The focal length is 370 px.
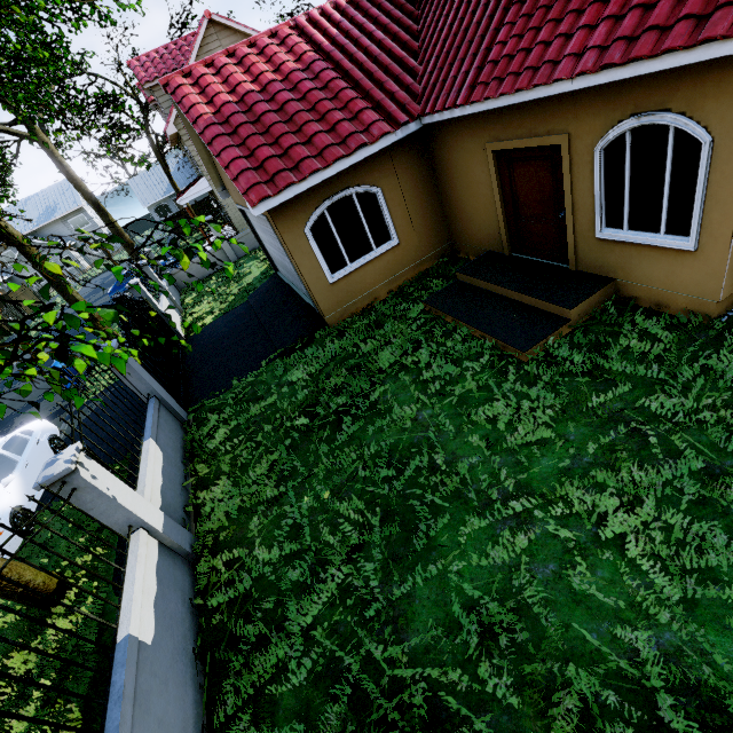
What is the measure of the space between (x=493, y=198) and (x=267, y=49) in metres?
6.19

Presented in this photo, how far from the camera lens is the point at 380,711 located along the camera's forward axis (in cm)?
327

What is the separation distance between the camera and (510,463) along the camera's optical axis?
4730 mm

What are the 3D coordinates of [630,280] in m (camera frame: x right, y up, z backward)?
(4.16, 1.36, -5.78)

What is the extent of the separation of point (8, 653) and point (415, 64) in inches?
509

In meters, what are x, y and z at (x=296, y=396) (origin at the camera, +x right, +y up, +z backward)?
(-1.49, -0.64, -7.74)

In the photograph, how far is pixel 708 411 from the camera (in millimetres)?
4102

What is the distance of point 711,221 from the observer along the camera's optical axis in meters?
4.42

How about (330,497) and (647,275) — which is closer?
(330,497)

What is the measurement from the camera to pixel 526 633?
3.29 metres

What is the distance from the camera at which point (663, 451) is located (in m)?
4.10

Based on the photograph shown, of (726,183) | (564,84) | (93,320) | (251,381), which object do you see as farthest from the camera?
(93,320)

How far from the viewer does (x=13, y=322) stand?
2.71 metres

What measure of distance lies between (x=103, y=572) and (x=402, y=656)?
17.9ft

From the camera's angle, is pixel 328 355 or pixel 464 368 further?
pixel 328 355

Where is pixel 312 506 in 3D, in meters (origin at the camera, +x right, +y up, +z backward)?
(-0.83, -2.15, -5.61)

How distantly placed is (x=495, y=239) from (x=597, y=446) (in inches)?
206

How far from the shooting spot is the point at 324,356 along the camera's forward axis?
8.14 meters

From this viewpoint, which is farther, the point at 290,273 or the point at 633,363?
the point at 290,273

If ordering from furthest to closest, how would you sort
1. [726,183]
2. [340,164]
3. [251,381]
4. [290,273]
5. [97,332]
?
[290,273]
[251,381]
[340,164]
[726,183]
[97,332]

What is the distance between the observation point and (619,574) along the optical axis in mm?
3457

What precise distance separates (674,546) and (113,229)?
3409cm

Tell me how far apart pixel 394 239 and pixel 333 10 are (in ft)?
18.2
